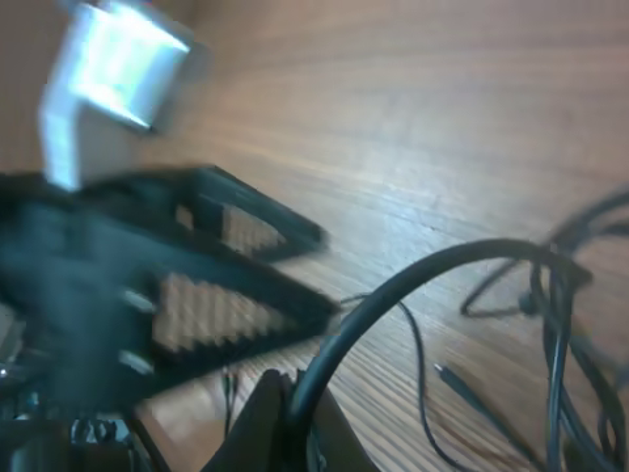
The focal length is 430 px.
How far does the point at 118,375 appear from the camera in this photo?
127 millimetres

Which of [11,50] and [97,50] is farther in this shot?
[11,50]

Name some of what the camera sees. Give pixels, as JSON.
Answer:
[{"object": "cable strand", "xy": [385, 294]}]

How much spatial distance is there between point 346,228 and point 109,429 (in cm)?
35.7

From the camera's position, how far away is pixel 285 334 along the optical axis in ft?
0.447

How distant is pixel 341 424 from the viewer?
68mm

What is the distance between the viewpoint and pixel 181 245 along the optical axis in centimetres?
12.0

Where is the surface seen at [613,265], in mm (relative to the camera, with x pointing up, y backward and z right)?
(-18, -265, 182)

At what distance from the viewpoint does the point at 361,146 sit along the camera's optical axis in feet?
1.413

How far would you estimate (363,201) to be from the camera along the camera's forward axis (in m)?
0.404

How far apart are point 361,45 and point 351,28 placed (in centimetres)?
3.9

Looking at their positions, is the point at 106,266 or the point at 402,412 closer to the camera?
the point at 106,266

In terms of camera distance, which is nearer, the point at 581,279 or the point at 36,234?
the point at 36,234

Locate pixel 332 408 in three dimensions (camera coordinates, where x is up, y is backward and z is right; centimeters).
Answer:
(-3.0, -7.3, 0.3)

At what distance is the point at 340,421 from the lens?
69 millimetres

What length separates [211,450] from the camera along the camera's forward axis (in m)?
0.416

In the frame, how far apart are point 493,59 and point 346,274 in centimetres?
22.5

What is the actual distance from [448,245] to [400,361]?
0.097 metres
